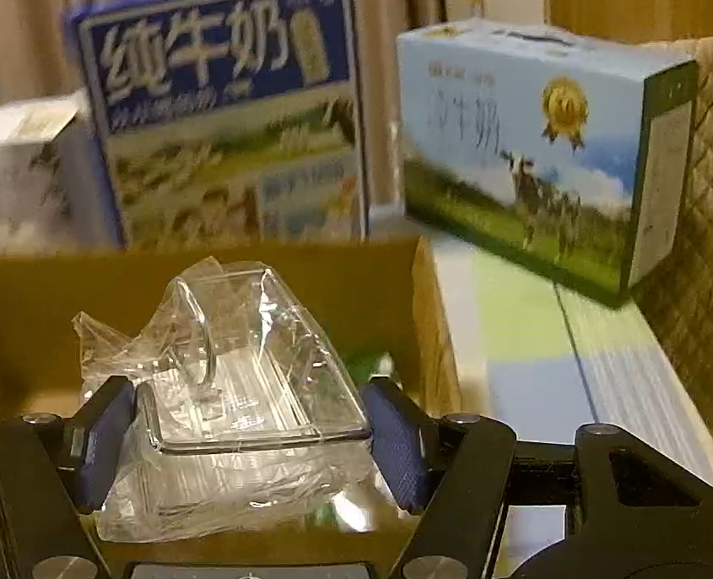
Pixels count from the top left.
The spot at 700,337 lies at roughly 71.9 cm from the camera.
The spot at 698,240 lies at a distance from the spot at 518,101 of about 30.6 cm.
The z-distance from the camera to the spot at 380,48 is 135.4 cm.
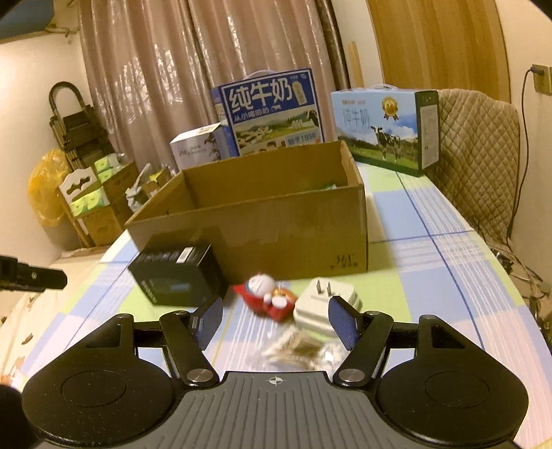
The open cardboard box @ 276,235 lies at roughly 31.3 cm from the camera.
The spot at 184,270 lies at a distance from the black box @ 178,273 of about 1.1 cm.
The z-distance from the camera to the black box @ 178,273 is 31.3 cm.
